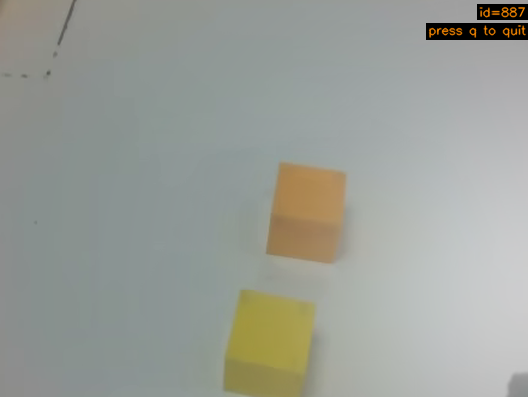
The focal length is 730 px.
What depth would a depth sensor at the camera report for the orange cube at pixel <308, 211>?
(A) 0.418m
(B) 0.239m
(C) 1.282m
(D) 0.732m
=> (A)
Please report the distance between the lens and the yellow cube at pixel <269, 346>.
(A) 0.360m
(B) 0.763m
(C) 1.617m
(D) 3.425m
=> (A)
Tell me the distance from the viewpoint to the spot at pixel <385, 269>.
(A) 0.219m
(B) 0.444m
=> (B)
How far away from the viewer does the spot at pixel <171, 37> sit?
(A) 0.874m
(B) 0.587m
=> (B)
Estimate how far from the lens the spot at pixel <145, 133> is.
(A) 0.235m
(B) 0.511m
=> (B)
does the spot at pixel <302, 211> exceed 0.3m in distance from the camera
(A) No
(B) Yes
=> (B)
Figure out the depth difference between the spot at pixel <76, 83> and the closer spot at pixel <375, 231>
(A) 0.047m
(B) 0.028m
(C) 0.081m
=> (C)
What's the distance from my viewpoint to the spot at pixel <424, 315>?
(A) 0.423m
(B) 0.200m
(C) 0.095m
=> (A)
